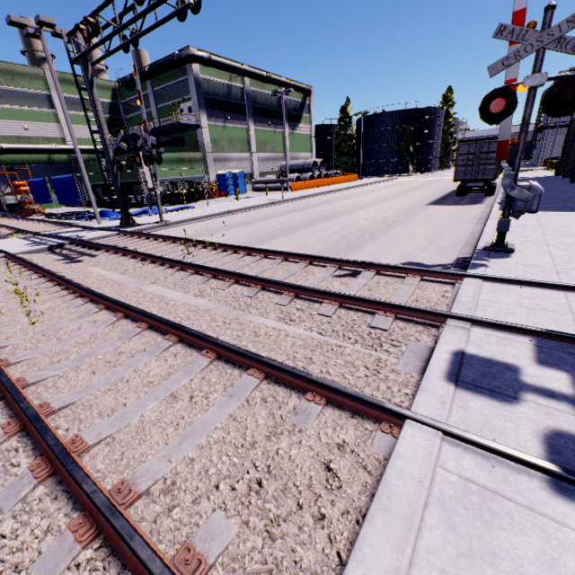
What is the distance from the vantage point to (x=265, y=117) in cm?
4062

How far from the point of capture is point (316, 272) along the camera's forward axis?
7602 mm

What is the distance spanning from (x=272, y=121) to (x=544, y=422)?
154 feet

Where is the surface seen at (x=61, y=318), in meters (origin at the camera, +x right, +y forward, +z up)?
(-4.74, 6.04, -0.65)

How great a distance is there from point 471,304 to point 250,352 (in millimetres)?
3898

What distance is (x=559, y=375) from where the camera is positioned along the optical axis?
3314 millimetres

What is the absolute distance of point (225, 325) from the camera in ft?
17.4

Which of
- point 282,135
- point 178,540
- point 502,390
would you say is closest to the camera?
point 178,540

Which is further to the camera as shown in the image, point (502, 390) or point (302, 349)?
point (302, 349)

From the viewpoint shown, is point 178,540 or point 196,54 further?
point 196,54

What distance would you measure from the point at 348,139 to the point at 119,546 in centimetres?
7366

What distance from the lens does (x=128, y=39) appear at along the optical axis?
11930 mm

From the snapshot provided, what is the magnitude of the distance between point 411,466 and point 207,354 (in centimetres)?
293

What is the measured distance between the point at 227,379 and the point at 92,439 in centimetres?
155

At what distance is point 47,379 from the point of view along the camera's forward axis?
4129mm

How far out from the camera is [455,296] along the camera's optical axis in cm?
566

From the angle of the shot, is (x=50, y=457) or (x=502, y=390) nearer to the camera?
(x=50, y=457)

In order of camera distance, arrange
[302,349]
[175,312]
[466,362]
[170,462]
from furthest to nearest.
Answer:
[175,312]
[302,349]
[466,362]
[170,462]

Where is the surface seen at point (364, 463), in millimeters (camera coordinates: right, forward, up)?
(698, 2611, -1595)

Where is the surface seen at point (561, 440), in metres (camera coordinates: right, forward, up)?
(2.45, 2.56, -1.37)

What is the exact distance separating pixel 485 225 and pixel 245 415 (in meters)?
11.5

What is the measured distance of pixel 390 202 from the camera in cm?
2075

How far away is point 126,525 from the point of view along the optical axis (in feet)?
6.82
